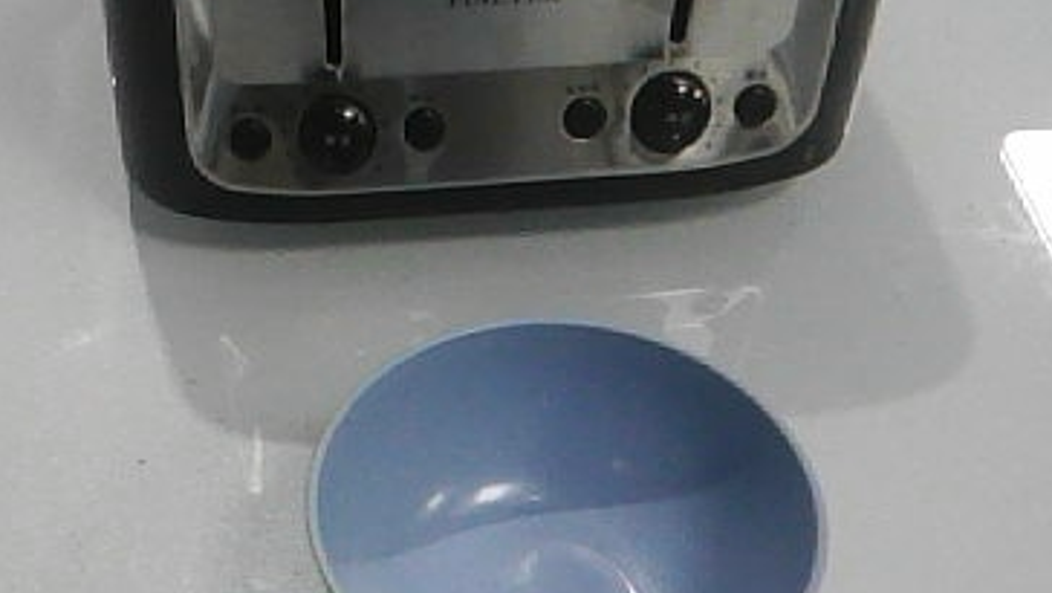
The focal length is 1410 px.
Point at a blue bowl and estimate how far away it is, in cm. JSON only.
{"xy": [562, 519], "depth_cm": 42.9}
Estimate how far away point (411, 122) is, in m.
0.483
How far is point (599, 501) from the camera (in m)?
0.429
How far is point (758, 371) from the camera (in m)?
0.477
